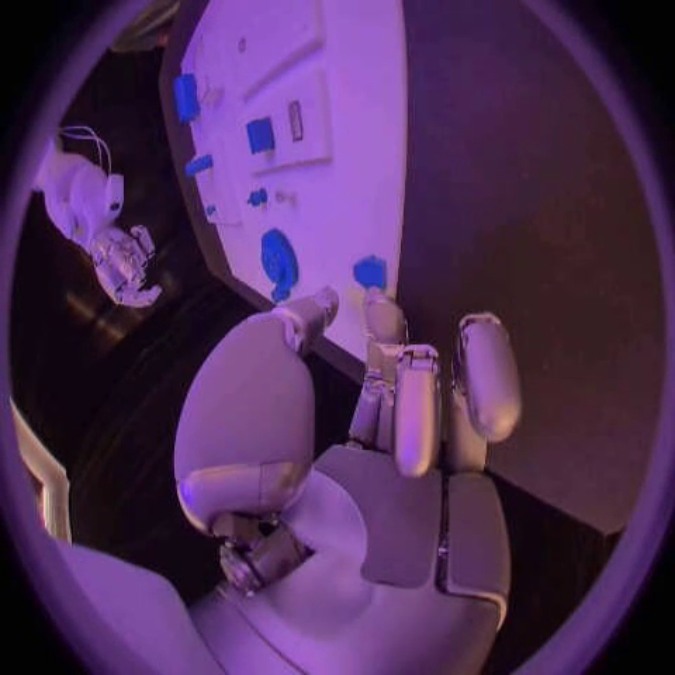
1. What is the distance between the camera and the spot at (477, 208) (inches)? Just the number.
3.3
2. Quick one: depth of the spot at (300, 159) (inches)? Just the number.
4.7
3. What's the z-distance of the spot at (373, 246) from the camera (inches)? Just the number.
5.4
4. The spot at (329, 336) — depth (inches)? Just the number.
9.4
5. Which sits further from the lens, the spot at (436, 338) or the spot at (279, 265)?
spot at (279, 265)
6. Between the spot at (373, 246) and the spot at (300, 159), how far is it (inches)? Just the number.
3.1
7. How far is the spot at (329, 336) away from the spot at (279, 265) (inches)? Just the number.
3.6
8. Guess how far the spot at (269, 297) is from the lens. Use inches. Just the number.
11.8
